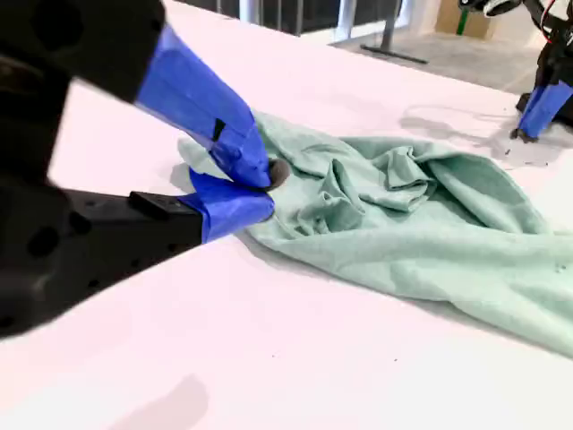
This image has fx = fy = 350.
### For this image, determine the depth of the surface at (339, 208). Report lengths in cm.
The depth is 10.6 cm.

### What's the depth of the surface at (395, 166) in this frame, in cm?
It's 11.4 cm away.

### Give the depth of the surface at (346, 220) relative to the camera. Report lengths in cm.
Depth: 10.8 cm.

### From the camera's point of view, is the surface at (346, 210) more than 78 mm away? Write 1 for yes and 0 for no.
1

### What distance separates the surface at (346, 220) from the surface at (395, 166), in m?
~0.025 m

